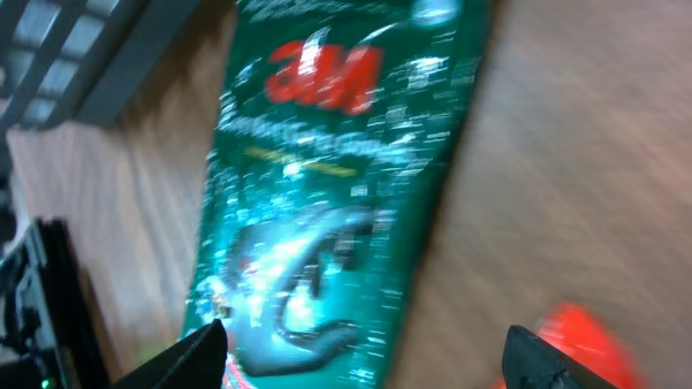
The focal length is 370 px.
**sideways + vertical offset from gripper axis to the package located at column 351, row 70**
Move 0.3 inches to the left and 2.2 inches up.

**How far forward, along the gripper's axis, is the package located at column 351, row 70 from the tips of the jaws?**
Around 4.4 inches forward.

